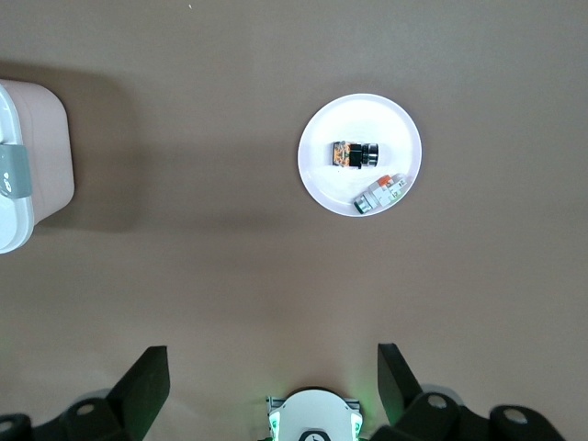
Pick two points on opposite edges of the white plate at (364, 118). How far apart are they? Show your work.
Real span ≈ 18.5 cm
Opposite edges: (298, 155), (421, 155)
Span in the image = 421 - 298 = 123 px
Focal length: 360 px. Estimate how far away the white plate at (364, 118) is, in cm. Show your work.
Depth = focal length × real span / span in the image = 360 × 18.5 / 123 = 54.1 cm
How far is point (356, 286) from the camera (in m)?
0.624
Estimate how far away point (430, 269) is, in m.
0.606
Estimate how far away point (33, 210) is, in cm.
47.1
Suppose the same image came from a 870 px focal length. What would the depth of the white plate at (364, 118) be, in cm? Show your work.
Depth = focal length × real span / span in the image = 870 × 18.5 / 123 = 130.9 cm
